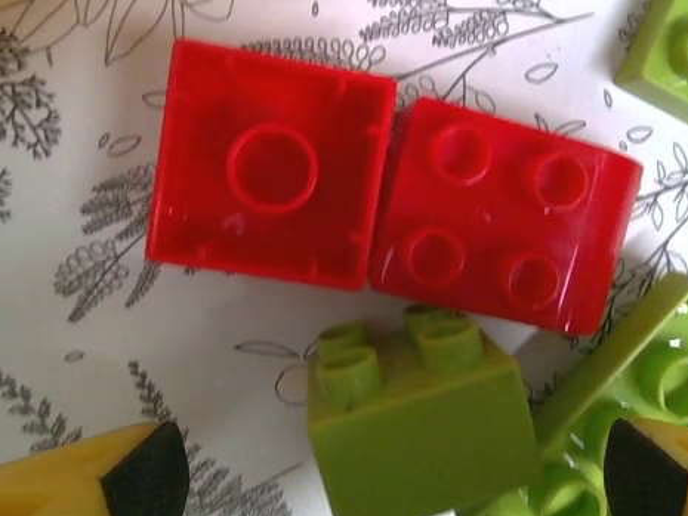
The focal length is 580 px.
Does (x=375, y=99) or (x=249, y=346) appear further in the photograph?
(x=249, y=346)

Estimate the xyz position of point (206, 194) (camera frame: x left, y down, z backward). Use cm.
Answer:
(2.0, -0.9, -8.4)

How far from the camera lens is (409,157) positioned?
8.7cm

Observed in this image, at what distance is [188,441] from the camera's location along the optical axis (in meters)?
0.113

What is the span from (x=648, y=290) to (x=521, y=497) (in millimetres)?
49

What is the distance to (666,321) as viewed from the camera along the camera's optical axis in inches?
4.03

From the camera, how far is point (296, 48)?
0.103 metres

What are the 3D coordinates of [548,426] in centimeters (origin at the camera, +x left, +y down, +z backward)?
(-3.9, 3.2, -10.9)

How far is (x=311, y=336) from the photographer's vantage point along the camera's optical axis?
11.1 cm

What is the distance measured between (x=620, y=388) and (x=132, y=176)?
99 mm

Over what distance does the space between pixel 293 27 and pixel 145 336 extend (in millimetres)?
63

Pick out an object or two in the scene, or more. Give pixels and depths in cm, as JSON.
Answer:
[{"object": "counter", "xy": [24, 252], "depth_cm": 10.6}, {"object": "lime brick", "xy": [416, 436], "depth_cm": 8.4}]

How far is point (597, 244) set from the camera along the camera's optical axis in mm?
95

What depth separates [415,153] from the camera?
0.287 feet

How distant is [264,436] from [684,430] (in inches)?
2.87

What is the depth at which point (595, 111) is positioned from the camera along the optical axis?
0.355 ft

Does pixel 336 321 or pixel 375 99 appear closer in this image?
pixel 375 99
